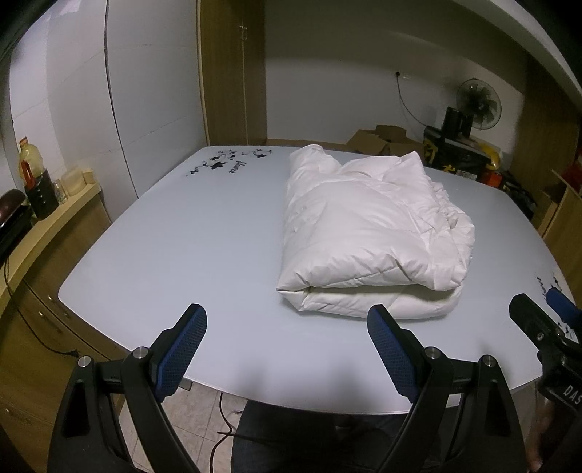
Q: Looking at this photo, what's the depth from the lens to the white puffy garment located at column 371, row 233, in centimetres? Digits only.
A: 18.6
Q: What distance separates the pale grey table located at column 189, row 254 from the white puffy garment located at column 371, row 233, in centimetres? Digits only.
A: 29.5
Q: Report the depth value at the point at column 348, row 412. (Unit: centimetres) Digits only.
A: 18.4
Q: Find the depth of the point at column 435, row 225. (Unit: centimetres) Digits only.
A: 20.1
